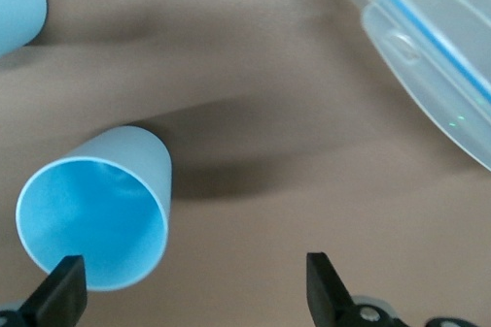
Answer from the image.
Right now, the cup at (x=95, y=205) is 0.118 meters from the gripper tips.
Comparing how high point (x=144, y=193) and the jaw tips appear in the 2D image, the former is higher.
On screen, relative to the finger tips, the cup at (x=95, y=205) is higher.
